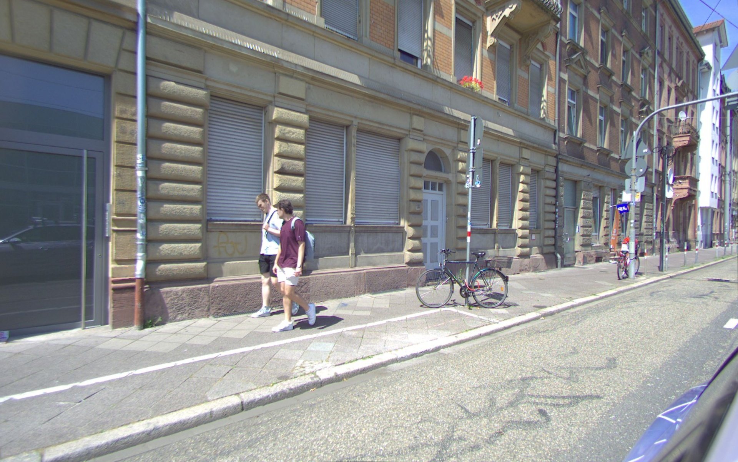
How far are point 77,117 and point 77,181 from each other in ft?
2.67

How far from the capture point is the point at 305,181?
281 inches

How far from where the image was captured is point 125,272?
17.1 ft

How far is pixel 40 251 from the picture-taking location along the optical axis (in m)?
4.86

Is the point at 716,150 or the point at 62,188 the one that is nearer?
the point at 62,188

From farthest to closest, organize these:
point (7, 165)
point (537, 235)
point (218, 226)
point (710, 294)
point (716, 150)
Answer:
point (716, 150)
point (537, 235)
point (710, 294)
point (218, 226)
point (7, 165)

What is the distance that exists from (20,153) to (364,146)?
18.3ft

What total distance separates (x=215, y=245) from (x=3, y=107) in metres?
2.98

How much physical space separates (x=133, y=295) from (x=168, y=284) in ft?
1.50

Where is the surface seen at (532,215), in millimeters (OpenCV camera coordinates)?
(5858, -369, 13243)

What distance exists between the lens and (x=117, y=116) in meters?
5.14

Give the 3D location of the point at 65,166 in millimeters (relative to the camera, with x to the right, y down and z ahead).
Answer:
(-3927, -762, 5019)

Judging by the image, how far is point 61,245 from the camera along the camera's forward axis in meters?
4.98

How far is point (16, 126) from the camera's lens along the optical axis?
184 inches

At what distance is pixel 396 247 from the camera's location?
8697 mm

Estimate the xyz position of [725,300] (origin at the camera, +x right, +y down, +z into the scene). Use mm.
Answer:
(7866, 1544, 8296)

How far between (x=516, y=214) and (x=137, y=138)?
10589 millimetres

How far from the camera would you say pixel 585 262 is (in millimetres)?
15413

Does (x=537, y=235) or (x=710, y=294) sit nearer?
(x=710, y=294)

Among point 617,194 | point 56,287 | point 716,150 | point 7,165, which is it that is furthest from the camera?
point 716,150

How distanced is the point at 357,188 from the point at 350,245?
124 cm

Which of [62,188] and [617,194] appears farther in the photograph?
[617,194]

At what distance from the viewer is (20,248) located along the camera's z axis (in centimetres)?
471
